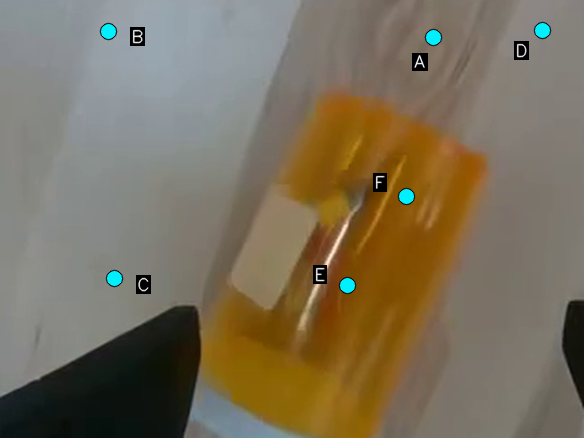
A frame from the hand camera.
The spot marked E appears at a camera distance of 123 mm.
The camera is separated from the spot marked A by 134 mm.
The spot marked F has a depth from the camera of 124 mm.
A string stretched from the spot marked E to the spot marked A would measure 60 mm.
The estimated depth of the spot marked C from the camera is 148 mm.
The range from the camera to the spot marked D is 132 mm.
